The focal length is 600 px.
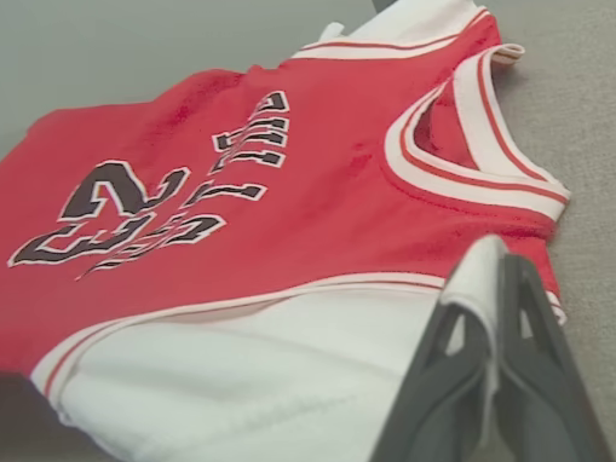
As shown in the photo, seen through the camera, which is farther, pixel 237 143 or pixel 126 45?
pixel 126 45

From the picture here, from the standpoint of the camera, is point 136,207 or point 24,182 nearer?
point 136,207

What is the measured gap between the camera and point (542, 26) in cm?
38.5

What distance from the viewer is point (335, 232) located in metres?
0.264

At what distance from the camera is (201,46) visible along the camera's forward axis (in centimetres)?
91.4

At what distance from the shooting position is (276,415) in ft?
0.444

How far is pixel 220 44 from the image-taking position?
903 millimetres

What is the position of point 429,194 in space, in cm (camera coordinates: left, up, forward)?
(-5.1, 1.6, 25.5)

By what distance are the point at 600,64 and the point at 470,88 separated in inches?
3.53

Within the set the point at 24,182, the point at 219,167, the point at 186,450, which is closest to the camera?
the point at 186,450

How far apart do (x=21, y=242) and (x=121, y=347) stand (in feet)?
0.747

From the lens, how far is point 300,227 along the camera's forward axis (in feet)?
0.914

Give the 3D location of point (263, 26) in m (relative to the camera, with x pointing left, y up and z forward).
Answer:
(0.059, 0.283, 0.867)

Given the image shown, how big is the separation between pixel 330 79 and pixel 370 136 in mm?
82

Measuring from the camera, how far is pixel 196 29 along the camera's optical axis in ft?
2.941

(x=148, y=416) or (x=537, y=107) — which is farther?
(x=537, y=107)

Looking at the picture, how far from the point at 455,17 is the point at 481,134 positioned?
0.157 m

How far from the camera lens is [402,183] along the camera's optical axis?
0.269 m

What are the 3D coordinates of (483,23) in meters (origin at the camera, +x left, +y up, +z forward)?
(-0.110, 0.136, 0.372)

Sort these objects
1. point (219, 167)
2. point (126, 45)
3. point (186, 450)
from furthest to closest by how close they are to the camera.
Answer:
1. point (126, 45)
2. point (219, 167)
3. point (186, 450)

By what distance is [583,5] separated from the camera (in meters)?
0.395

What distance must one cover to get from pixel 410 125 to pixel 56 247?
0.190 metres

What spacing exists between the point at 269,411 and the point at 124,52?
0.903 m
